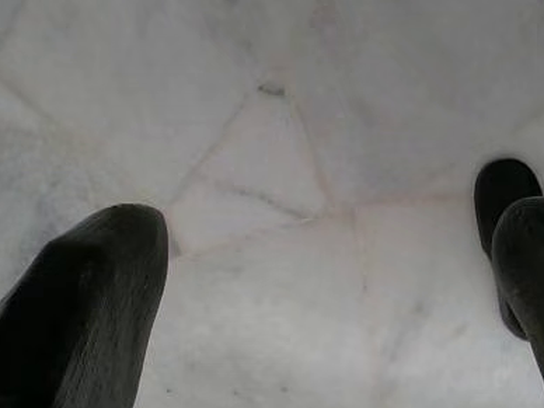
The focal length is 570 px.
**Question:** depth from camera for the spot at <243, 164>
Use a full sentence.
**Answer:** From where the picture was taken, the spot at <243, 164> is about 693 millimetres away.

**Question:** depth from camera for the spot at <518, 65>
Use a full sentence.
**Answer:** From where the picture was taken, the spot at <518, 65> is about 604 millimetres away.

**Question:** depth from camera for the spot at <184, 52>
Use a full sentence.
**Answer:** From where the picture was taken, the spot at <184, 52> is about 696 millimetres away.

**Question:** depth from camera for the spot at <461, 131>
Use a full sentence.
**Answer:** From where the picture was taken, the spot at <461, 131> is about 625 millimetres away.

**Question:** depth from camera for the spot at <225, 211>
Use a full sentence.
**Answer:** From where the picture was taken, the spot at <225, 211> is about 705 millimetres away.

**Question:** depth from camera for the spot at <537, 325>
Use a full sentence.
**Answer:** From where the picture was taken, the spot at <537, 325> is about 88 millimetres away.

